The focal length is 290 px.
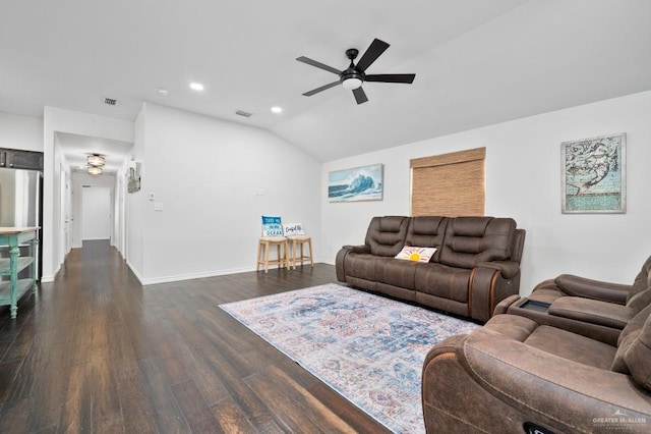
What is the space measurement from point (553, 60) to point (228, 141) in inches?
183

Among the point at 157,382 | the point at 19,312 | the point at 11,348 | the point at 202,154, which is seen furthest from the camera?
the point at 202,154

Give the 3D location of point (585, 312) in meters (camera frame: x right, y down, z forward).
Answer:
(1.40, 0.51, 1.56)

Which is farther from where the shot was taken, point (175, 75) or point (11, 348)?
point (175, 75)

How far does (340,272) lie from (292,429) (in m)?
2.89

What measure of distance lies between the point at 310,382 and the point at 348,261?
7.90 feet

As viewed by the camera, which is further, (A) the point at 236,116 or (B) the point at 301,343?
(A) the point at 236,116

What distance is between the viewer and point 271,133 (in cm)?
582

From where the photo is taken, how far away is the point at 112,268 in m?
5.67

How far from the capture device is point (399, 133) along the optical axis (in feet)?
15.7

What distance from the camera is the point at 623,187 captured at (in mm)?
2932

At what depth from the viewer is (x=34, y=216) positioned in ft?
14.7

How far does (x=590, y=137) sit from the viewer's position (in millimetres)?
3139

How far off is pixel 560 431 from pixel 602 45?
10.8 ft

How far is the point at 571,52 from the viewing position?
269 cm

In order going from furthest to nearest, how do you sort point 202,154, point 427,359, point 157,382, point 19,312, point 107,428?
point 202,154, point 19,312, point 157,382, point 107,428, point 427,359

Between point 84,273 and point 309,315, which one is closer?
point 309,315

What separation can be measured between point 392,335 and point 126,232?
256 inches

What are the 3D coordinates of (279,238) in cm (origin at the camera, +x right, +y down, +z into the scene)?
(-88, 42, 549)

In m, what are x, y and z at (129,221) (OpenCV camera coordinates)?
(-4.08, 0.10, 6.01)

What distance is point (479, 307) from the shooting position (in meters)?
2.81

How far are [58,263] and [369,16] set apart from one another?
21.7 feet

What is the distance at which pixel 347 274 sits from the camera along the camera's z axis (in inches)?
166
